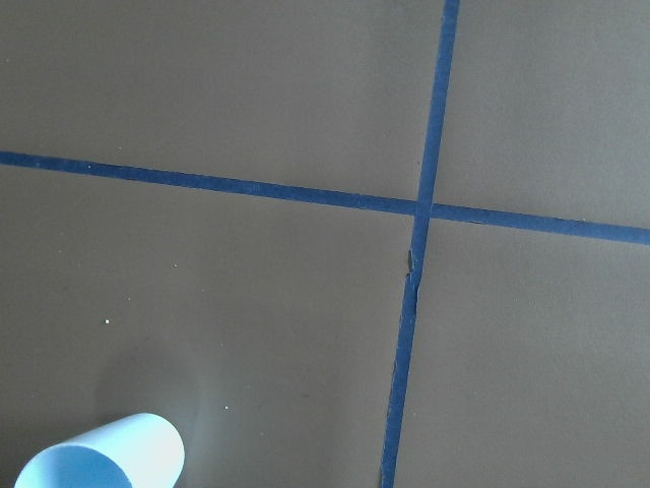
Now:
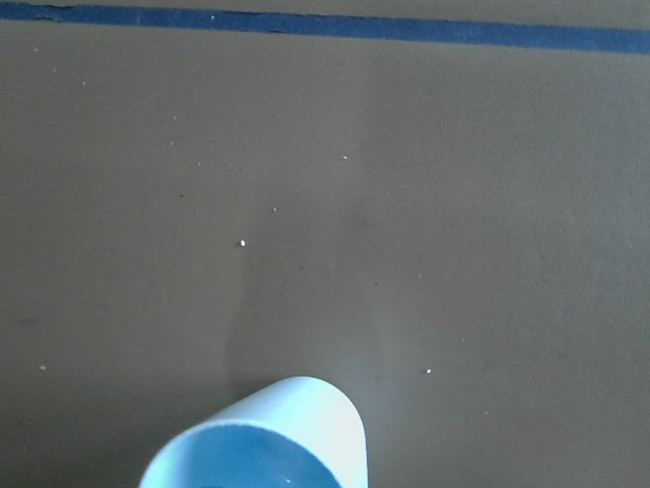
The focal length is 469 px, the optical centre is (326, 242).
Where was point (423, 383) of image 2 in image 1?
[222, 416]
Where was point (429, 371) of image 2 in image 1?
[226, 407]
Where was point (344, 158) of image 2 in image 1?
[175, 265]
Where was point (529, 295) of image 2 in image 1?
[288, 357]
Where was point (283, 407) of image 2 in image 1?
[110, 434]
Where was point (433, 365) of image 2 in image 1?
[229, 403]
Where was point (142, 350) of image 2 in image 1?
[36, 395]
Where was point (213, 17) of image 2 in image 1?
[90, 166]
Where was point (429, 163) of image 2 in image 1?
[227, 270]
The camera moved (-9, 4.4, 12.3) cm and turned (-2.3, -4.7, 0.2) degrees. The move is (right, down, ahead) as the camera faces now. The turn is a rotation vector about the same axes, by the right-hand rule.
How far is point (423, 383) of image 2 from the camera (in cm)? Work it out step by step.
Same point in image 1: (222, 416)
Lens distortion: small
Without the rotation = (222, 416) rotated by (2.3, 4.7, -0.2) degrees = (263, 393)
Disparity in x = 263 - 423 = -160 px
Pixels from centre = 263 - 326 = -63 px
Depth = (focal length · move right - pixels from centre · move ahead) / disparity = (469 · (-9) - (-63) · 12.3) / (-160) = (-4221 - (-774.9)) / (-160) = -3446.1 / (-160) = 21.5 cm
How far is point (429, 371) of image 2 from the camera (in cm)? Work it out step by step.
Same point in image 1: (226, 407)
Lens distortion: small
Without the rotation = (226, 407) rotated by (2.3, 4.7, -0.2) degrees = (267, 384)
Disparity in x = 267 - 429 = -162 px
Pixels from centre = 267 - 326 = -59 px
Depth = (focal length · move right - pixels from centre · move ahead) / disparity = (469 · (-9) - (-59) · 12.3) / (-162) = (-4221 - (-725.7)) / (-162) = -3495.3 / (-162) = 21.6 cm
